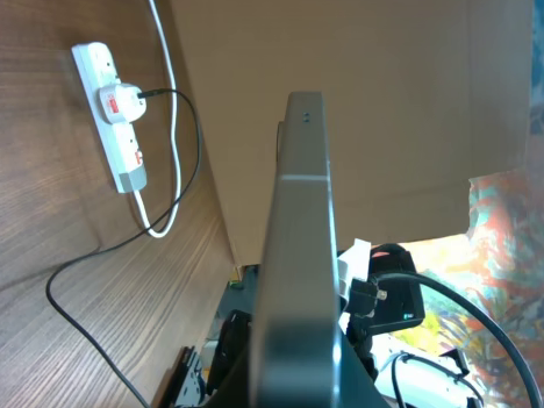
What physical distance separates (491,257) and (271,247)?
300.2 centimetres

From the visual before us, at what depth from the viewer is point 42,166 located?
1.388ft

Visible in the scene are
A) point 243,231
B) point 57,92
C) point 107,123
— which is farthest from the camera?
point 243,231

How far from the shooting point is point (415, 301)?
280 mm

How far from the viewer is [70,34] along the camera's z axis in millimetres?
496

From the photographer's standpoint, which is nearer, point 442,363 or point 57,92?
point 442,363

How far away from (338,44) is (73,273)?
2.260 ft

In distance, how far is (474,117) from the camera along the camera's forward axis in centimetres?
85.1

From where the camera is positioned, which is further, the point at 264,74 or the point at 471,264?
the point at 471,264

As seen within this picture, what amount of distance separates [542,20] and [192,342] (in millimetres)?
2515

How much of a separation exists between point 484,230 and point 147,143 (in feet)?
8.37

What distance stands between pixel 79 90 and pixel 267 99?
47.0cm

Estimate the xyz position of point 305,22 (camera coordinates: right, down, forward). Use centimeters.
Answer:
(7.4, -39.8, 82.2)

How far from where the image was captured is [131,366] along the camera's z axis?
21.03 inches

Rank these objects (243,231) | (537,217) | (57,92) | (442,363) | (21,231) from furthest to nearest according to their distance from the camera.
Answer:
(537,217) → (243,231) → (57,92) → (442,363) → (21,231)

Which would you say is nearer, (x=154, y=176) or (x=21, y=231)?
(x=21, y=231)

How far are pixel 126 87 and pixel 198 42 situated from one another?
0.42 meters

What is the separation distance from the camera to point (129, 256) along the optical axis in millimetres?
564

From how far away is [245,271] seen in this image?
3.795 feet

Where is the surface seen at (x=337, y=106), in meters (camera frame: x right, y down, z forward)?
(0.156, -0.230, 0.879)

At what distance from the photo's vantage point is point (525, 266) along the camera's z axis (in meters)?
2.57

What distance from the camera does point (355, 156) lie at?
918 millimetres

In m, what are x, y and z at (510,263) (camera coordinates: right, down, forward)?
(1.734, 0.431, 2.586)
